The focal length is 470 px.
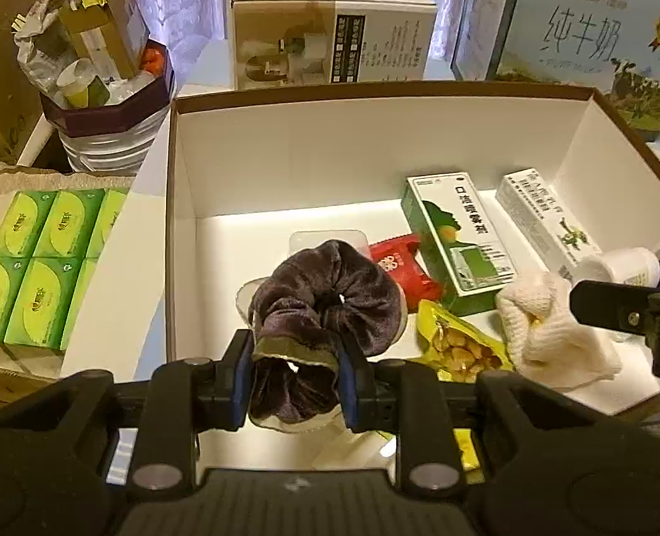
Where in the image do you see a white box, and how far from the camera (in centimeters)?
[329,21], 36.6 centimeters

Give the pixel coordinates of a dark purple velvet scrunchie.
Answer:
(326, 303)

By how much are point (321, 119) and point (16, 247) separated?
49.5 cm

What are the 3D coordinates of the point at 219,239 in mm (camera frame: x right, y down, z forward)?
(-86, -21, 359)

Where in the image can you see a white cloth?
(551, 332)

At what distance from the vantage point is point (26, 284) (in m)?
0.519

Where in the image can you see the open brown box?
[183,180]

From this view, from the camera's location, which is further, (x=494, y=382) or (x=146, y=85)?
(x=146, y=85)

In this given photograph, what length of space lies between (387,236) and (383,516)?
1.071 feet

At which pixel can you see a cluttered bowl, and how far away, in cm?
(107,116), 82.8 cm

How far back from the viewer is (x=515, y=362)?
0.999 feet

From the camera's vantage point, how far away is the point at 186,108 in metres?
0.283

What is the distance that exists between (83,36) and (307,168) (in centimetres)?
71.0

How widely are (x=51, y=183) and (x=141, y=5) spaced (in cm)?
84.1

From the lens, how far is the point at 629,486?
0.054m

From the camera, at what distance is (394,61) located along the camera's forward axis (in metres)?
0.408

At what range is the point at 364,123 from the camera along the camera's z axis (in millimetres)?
326

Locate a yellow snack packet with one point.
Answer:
(462, 348)

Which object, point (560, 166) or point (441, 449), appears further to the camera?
point (560, 166)

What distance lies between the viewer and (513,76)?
0.423m

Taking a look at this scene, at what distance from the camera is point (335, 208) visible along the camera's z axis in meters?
0.388

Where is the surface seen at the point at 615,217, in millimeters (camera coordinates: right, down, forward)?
(243, -37, 347)

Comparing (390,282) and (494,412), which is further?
(390,282)
